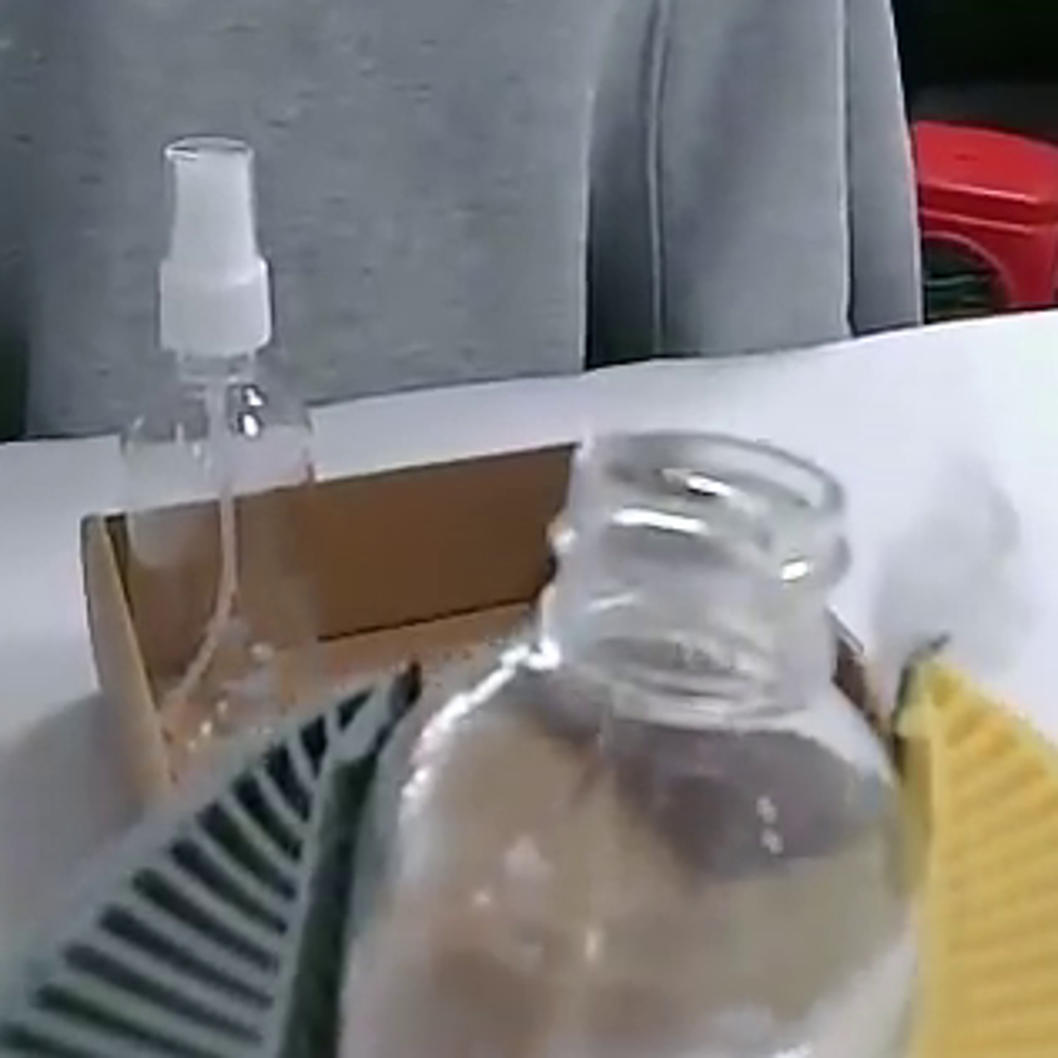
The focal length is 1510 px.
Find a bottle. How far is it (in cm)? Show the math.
Position in the image: (631, 972)
Opposite edges: (369, 813), (898, 813)
Apparent size = 898 − 369 = 529 px
Actual size ≈ 3.6 cm
Depth = focal length × actual size / apparent size = 1510 × 3.6 / 529 = 10.3 cm
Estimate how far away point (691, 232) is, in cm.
56.6
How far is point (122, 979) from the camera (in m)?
0.088
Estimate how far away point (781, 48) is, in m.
0.536
